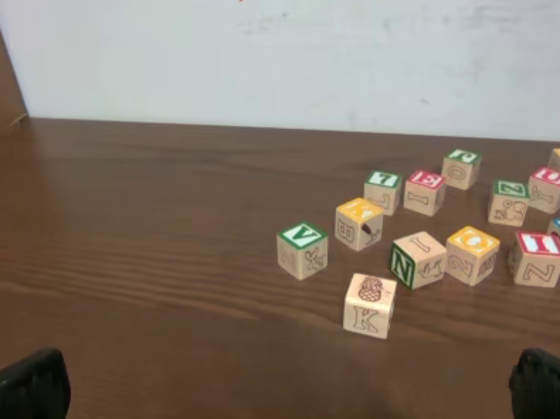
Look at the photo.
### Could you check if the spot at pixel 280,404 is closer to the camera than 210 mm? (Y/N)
N

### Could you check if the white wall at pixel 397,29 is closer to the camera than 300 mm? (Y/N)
N

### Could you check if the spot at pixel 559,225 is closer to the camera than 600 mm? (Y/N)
Y

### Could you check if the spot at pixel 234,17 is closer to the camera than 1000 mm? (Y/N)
Y

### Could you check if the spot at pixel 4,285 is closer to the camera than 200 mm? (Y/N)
N

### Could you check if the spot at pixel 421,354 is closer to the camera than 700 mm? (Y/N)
Y

